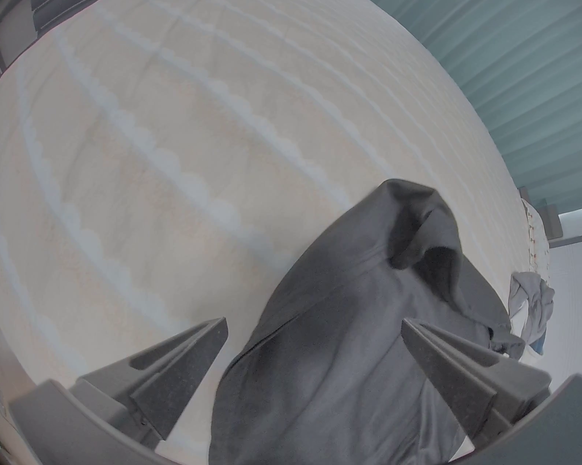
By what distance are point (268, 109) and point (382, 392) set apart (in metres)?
0.28

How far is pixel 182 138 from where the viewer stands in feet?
0.41

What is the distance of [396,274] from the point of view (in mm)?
160

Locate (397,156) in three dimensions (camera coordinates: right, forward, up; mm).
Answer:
(127, 197, 92)

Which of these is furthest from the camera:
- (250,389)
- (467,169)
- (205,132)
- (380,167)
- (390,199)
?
(467,169)

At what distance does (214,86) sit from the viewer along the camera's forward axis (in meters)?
0.14

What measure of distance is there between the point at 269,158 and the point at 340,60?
8.55 inches

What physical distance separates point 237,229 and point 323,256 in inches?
2.52

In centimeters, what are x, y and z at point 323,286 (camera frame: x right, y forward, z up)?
(2.3, 13.2, -3.9)

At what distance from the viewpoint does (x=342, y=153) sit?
169 millimetres

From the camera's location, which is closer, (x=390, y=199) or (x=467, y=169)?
(x=390, y=199)

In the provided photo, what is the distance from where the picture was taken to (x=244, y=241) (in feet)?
0.42

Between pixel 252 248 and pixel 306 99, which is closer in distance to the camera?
pixel 252 248

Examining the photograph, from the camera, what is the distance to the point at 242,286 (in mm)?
121

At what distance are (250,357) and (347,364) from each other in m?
0.08

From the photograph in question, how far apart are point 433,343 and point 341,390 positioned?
10.6cm

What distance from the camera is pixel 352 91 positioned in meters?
0.20

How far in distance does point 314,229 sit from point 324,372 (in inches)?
4.30

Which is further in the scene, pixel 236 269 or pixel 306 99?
pixel 306 99

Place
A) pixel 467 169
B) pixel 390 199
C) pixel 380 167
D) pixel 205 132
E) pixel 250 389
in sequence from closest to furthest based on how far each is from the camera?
pixel 250 389
pixel 205 132
pixel 390 199
pixel 380 167
pixel 467 169

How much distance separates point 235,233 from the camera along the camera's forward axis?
12.6 cm

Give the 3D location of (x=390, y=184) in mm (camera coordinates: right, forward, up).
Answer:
(93, 160, 45)

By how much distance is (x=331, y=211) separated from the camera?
0.15 metres
